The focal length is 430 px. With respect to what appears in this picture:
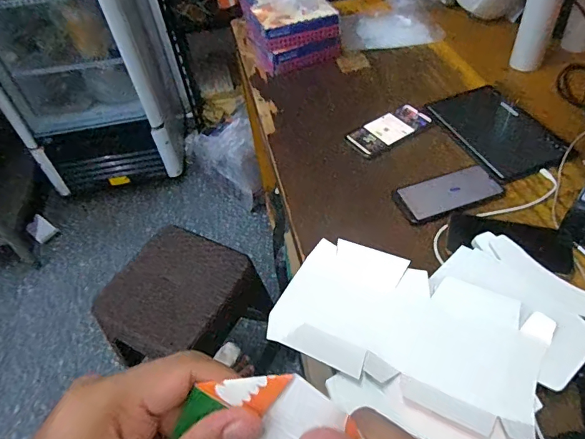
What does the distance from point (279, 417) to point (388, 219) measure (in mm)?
497

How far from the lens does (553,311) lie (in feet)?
1.66

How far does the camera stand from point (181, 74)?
5.801ft

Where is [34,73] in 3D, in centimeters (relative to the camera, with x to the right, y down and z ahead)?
(-89.4, -50.8, 153.1)

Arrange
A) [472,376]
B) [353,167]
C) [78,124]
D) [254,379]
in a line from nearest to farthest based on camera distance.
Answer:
[254,379] → [472,376] → [353,167] → [78,124]

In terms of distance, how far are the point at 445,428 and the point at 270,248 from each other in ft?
3.79

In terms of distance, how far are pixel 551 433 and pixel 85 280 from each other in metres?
1.60

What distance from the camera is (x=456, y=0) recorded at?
1.03 metres

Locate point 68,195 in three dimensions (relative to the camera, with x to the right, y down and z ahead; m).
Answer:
(-0.899, -0.098, 1.790)

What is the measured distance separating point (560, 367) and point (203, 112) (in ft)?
5.58

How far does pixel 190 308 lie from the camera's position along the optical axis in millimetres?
976

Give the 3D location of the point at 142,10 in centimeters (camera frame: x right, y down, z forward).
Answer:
(-61.6, -86.5, 178.5)

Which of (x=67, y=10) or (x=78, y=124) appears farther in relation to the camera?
(x=78, y=124)

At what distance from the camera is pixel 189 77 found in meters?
1.78

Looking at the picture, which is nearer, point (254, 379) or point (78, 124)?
point (254, 379)

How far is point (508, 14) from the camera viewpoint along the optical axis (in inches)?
39.48

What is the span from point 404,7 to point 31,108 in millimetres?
1348

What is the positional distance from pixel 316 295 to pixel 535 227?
0.35m

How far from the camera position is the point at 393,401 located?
486mm

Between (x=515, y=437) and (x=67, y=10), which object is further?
(x=67, y=10)

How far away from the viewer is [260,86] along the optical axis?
0.99 metres

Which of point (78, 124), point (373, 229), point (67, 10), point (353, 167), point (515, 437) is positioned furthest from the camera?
point (78, 124)

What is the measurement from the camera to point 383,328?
0.56 metres
